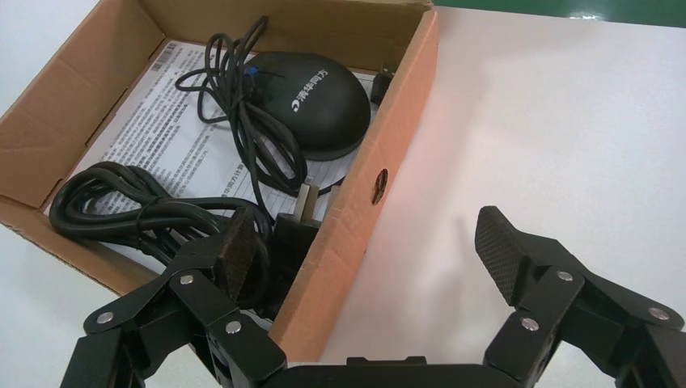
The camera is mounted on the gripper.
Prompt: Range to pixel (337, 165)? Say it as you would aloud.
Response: twenty-one centimetres

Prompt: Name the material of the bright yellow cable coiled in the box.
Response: The coiled cables in the box are black, not bright yellow, and look plastic- or rubber-coated.

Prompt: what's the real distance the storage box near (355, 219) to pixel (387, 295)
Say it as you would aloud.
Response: five centimetres

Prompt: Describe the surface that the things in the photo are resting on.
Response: A smooth white tabletop.

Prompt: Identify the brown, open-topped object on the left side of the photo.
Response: It is an open cardboard box.

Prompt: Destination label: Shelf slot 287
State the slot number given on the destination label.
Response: The label gives slot number 287.

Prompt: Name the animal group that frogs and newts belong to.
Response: Amphibians.

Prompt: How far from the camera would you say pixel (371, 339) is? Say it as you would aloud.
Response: seventeen centimetres

